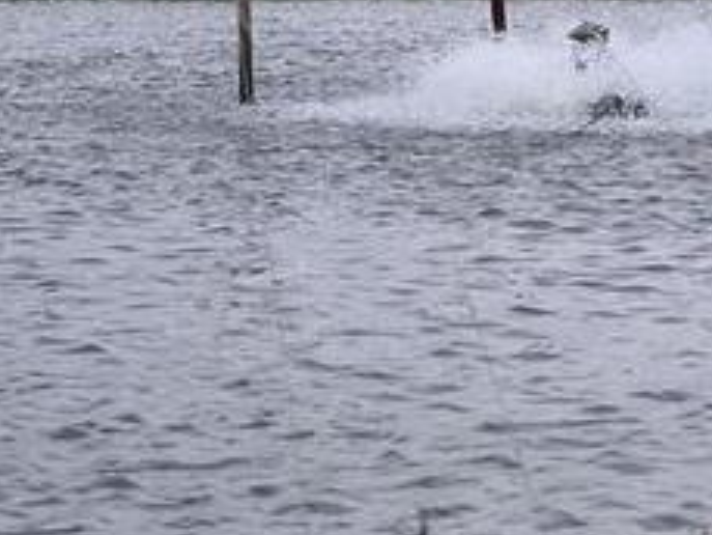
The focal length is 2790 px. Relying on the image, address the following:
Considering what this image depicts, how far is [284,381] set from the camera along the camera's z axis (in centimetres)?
1231

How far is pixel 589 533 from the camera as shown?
371 inches

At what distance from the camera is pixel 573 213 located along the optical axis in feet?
58.8

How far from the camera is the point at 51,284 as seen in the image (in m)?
15.2

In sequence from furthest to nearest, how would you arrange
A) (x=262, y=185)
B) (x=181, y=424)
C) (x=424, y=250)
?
(x=262, y=185), (x=424, y=250), (x=181, y=424)

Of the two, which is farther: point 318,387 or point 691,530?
point 318,387

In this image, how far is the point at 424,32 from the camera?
111ft

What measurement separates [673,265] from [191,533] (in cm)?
659

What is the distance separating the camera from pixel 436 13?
3733cm

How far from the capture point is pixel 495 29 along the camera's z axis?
2582 centimetres

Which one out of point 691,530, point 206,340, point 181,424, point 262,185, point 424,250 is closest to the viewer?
point 691,530

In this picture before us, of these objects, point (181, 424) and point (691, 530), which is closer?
point (691, 530)

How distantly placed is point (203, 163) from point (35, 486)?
10.8 meters

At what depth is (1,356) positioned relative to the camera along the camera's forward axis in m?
13.0

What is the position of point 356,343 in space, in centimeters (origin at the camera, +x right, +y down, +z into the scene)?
(0, 36, 1324)

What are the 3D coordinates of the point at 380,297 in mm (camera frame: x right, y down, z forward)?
(131, 155, 14665)

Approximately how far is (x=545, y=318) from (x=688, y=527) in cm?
441

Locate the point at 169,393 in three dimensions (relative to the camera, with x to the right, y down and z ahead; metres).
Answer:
(-0.80, 0.54, 12.03)

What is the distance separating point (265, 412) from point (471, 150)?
33.9ft

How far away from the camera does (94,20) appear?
3661cm

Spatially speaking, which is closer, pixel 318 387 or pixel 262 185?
pixel 318 387

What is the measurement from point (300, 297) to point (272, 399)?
2.85m

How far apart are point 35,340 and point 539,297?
9.00 feet
